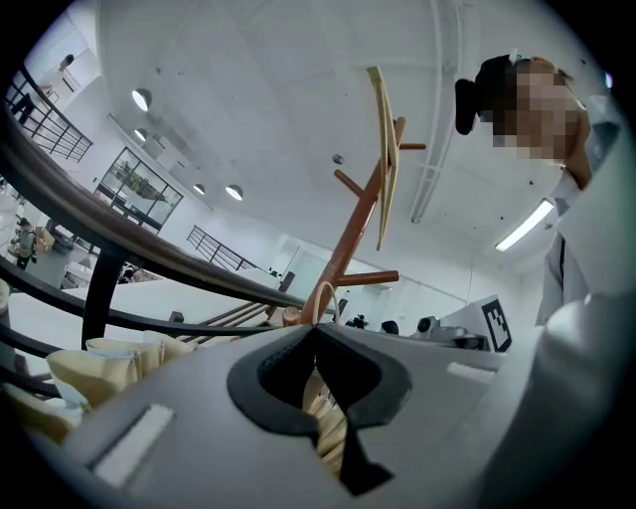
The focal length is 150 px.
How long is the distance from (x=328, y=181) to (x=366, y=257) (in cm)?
206.5

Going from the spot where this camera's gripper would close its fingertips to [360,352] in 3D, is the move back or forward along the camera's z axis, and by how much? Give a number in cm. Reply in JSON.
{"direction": "back", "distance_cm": 4.3}

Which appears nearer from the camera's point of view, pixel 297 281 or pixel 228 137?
pixel 228 137

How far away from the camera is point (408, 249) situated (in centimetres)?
287.9

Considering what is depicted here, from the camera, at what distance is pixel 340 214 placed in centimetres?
377.4

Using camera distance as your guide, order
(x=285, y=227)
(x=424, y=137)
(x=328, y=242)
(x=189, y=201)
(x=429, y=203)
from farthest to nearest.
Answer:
(x=189, y=201)
(x=285, y=227)
(x=328, y=242)
(x=429, y=203)
(x=424, y=137)

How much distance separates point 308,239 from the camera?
143.79 inches

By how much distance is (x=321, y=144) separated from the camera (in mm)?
2632

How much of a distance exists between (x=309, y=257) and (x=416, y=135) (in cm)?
447.5

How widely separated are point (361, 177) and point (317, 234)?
1.637m

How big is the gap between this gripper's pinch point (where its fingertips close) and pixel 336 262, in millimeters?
122

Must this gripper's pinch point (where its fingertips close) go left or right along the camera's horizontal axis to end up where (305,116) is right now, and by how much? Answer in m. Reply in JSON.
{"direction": "left", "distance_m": 0.187}

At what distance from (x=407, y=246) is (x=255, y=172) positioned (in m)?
4.421

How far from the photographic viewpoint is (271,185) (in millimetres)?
4216

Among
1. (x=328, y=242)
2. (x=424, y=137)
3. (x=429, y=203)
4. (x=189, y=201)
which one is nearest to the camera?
(x=424, y=137)

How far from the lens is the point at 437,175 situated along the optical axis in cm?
183.4

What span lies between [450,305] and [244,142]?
19.744ft

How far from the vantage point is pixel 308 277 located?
5.019m

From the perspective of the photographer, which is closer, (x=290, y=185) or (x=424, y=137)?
(x=424, y=137)

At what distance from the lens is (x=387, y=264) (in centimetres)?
289.5

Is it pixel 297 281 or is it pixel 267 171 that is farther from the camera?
pixel 297 281

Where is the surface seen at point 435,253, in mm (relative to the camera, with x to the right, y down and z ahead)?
(2557, 18, 2693)

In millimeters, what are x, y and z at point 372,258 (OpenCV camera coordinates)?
(1186, 142, 3023)

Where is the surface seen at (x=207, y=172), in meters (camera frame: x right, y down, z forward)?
(-3.832, -2.830, 4.270)

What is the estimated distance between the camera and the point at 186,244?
498.1cm

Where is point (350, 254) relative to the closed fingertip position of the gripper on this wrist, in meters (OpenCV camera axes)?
(0.047, -0.049, 0.123)

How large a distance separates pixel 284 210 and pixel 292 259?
1.785 m
